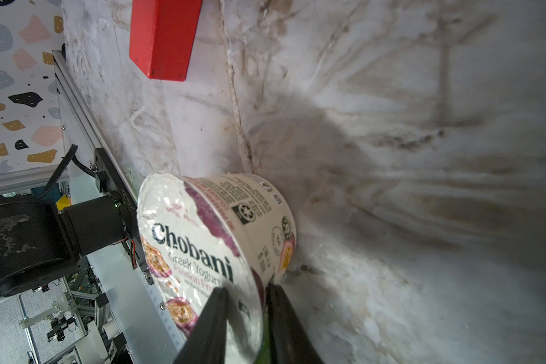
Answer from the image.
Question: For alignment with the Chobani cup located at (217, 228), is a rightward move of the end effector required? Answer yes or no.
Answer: no

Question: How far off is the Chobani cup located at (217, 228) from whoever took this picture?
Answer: Looks like 8.0 cm.

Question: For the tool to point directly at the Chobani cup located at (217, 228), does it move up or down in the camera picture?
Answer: Needs to go up.

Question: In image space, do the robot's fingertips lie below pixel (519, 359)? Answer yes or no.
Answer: No.

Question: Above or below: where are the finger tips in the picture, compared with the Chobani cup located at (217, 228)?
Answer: In the picture, the finger tips are below the Chobani cup located at (217, 228).

